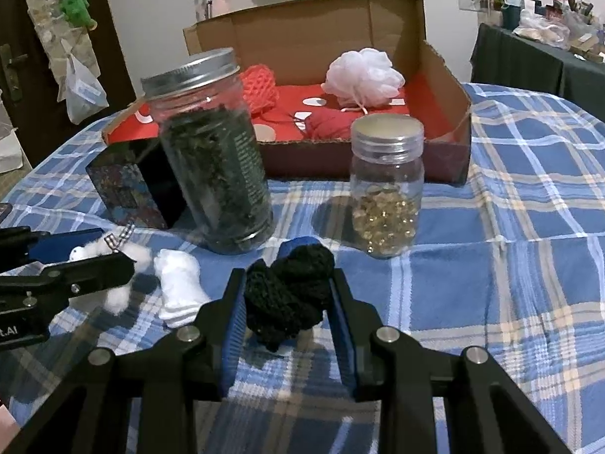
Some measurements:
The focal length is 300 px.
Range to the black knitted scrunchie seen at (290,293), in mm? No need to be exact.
108mm

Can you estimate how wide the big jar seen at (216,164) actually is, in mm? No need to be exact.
53mm

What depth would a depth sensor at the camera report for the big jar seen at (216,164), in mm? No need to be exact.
163mm

